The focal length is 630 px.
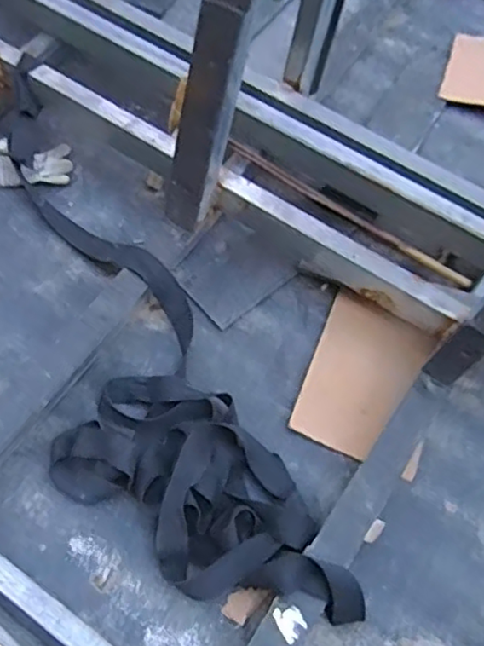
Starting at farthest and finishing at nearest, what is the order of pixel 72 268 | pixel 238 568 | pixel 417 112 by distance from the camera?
pixel 417 112 > pixel 72 268 > pixel 238 568

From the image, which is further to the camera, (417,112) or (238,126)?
(417,112)

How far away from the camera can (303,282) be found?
1036mm

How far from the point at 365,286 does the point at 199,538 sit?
16.72 inches

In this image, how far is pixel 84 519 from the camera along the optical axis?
0.793 meters

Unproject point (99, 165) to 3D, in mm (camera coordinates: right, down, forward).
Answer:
(-250, -264, 1094)

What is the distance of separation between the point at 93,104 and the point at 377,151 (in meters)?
0.433

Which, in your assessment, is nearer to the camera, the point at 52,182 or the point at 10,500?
the point at 10,500

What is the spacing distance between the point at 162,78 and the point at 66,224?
318 millimetres

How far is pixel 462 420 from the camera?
94.6cm

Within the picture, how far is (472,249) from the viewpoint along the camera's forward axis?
3.470ft

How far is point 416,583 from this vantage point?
32.58 inches

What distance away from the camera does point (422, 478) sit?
35.54 inches

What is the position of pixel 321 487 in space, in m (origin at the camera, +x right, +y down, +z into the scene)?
(0.105, 0.230, 0.875)

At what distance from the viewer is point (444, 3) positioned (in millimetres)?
1357

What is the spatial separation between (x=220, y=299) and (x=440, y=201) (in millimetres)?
343

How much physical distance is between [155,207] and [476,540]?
2.267ft

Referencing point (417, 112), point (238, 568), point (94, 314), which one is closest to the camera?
point (238, 568)

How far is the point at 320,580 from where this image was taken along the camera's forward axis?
0.734 m

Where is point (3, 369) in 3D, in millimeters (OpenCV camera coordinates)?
(-347, 70, 879)

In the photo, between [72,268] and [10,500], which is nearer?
[10,500]

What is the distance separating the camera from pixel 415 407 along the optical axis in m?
0.867

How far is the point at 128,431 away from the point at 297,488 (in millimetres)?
247
